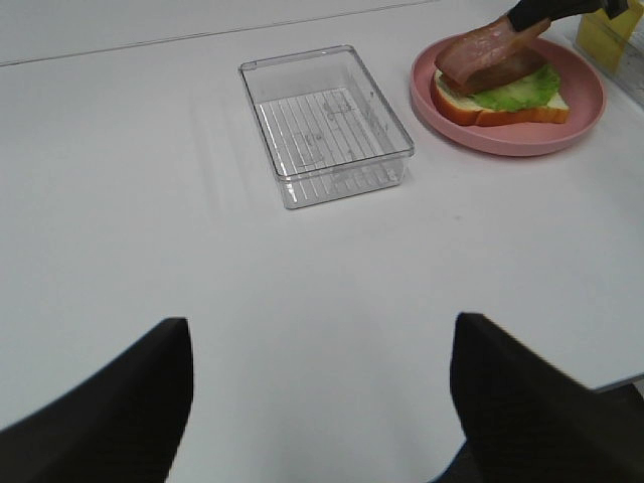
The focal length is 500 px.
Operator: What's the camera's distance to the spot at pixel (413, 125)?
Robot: Depth: 554 mm.
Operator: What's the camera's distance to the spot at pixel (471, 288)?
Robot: Depth: 415 mm.
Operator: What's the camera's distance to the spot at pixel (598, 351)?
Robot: Depth: 378 mm.
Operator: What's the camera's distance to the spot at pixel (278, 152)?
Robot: Depth: 526 mm.
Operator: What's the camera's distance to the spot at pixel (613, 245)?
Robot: Depth: 443 mm.
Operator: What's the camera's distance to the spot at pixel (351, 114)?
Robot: Depth: 567 mm.
